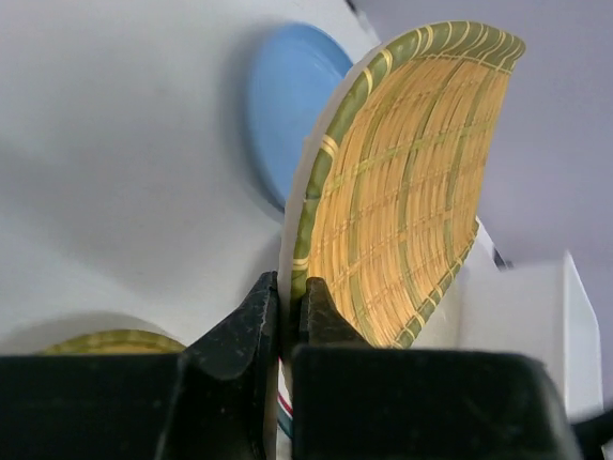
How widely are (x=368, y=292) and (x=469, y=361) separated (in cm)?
17.6

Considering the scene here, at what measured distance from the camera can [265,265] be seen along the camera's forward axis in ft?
1.190

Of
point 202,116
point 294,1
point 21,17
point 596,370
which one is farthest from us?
point 596,370

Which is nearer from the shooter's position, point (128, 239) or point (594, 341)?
point (128, 239)

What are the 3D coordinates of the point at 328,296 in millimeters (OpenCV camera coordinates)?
(6, 19, 118)

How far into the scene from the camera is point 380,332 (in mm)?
213

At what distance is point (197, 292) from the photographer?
30.8cm

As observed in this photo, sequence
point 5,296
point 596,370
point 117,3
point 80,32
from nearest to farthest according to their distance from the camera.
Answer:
point 5,296 < point 80,32 < point 117,3 < point 596,370

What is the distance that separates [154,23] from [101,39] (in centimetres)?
4.7

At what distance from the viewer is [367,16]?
22.03 inches

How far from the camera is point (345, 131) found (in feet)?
0.379

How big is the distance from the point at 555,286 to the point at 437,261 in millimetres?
402

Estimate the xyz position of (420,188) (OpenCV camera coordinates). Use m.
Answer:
(0.062, -0.022, 0.227)

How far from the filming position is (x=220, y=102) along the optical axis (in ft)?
1.121

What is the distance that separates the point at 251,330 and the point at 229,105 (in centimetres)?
29.0

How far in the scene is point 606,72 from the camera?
52.9 cm

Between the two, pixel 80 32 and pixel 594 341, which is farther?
pixel 594 341

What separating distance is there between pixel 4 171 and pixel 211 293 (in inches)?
5.96

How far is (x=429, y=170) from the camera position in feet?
0.744

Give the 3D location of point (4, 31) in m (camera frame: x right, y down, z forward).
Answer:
(-0.165, -0.108, 0.231)

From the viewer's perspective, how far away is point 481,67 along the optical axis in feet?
0.675

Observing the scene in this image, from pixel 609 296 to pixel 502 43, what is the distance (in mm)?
886
